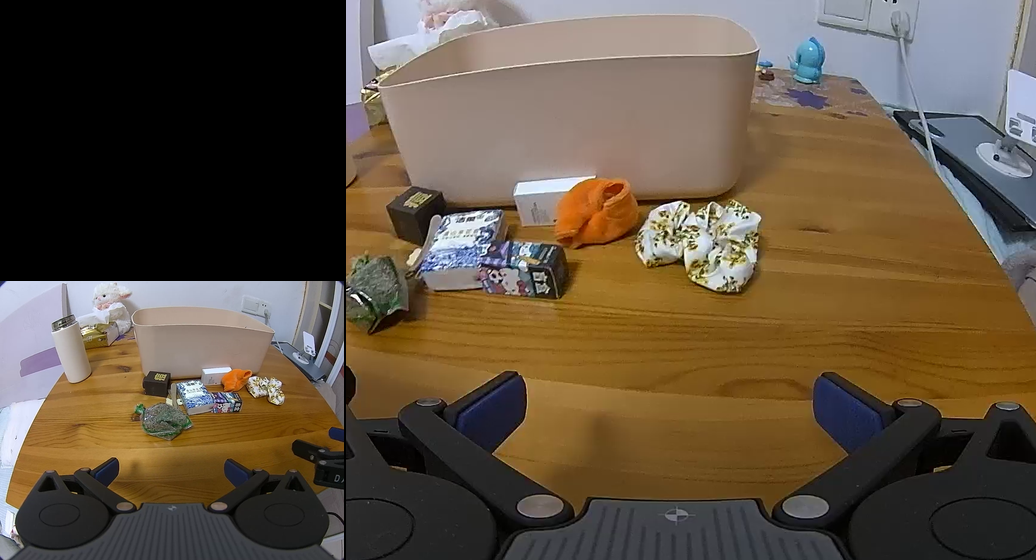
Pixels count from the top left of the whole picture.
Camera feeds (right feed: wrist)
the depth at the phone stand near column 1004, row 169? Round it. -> 0.49m
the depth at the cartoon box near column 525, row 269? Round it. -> 0.24m
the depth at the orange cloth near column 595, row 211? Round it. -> 0.28m
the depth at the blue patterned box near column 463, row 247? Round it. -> 0.25m
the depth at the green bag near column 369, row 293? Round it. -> 0.22m
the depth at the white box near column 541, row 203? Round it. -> 0.29m
